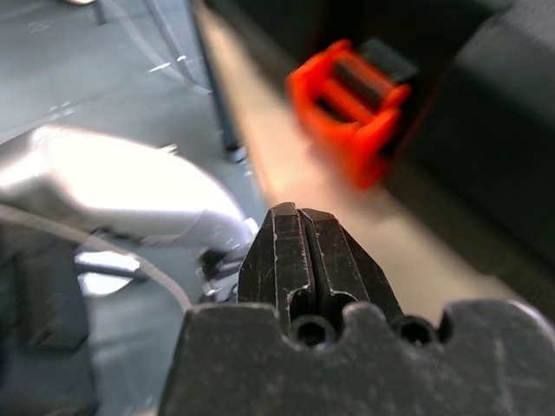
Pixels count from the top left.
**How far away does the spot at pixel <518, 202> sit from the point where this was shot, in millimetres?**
106 millimetres

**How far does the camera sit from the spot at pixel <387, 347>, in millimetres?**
50 millimetres

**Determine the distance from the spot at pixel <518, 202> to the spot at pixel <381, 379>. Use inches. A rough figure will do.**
4 inches

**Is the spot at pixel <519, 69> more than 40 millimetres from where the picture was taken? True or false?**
true

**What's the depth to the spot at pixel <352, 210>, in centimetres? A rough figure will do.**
15 centimetres

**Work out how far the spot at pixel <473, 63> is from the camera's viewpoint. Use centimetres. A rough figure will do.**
11 centimetres

